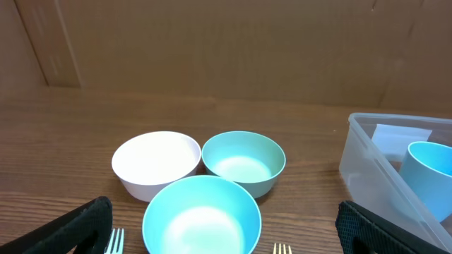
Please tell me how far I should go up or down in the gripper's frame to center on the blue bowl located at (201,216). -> 14.9 centimetres down
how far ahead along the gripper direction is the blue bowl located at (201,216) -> ~13.4 centimetres
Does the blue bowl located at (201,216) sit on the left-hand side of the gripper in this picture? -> yes
